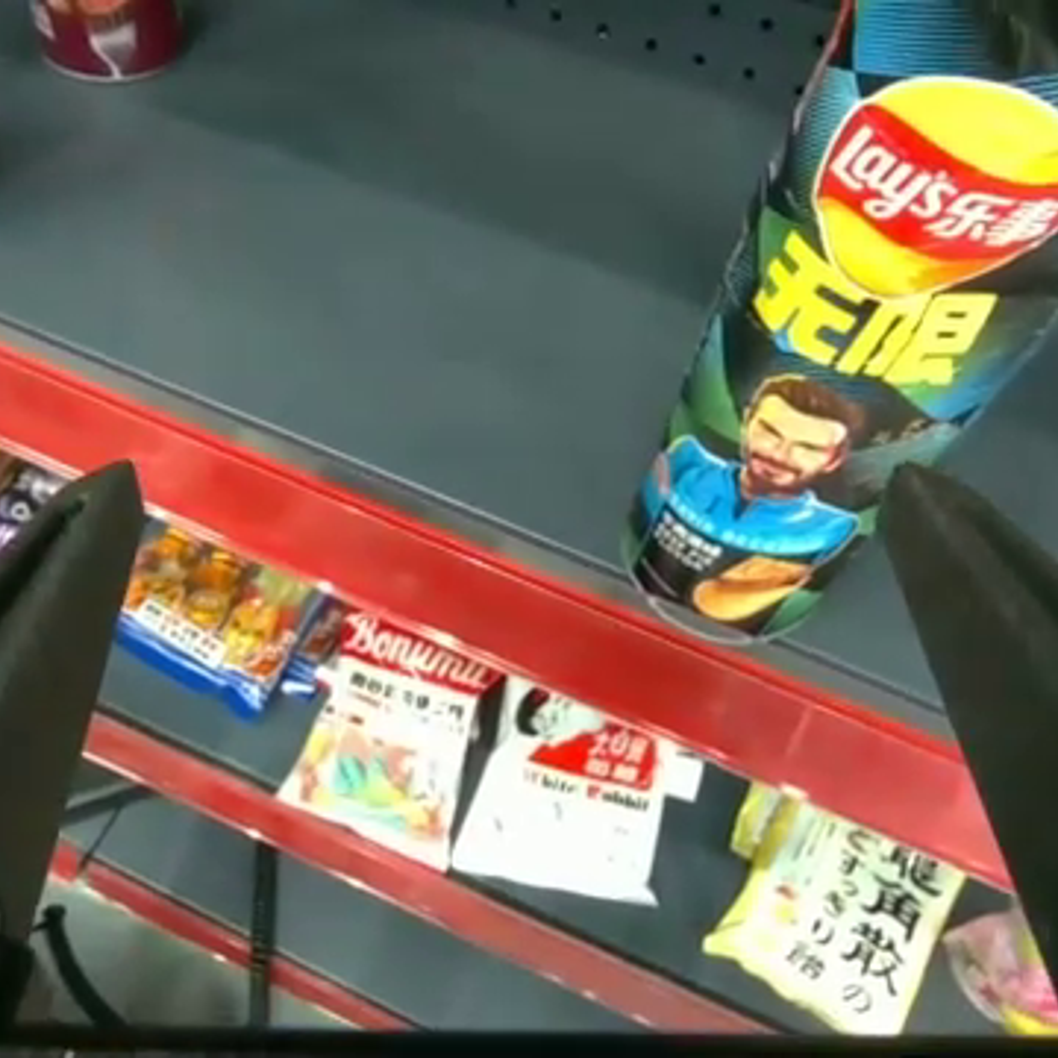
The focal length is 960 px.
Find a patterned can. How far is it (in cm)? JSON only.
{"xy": [1006, 121], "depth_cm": 15.2}
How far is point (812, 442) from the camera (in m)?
0.214
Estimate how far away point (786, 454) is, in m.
0.219
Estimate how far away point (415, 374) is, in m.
0.350
